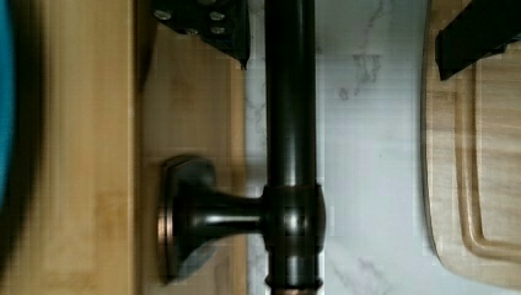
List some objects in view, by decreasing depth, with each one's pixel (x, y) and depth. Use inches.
wooden cutting board: [472, 119], 8.0 in
dark bronze metal rail: [289, 214], 5.9 in
blue round object: [6, 41], 4.5 in

